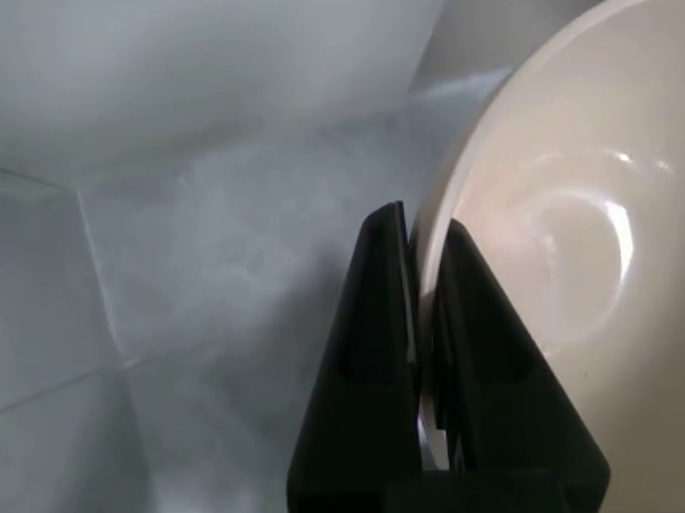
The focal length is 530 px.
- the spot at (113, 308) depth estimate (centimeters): 70.5
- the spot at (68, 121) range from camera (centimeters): 42.5
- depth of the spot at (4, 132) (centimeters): 41.3
